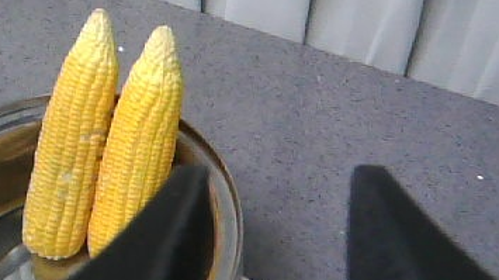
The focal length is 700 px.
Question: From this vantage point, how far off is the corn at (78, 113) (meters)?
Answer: 0.481 m

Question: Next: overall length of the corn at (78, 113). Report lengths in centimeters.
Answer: 17.9 cm

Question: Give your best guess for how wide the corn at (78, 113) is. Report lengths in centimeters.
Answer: 4.3 cm

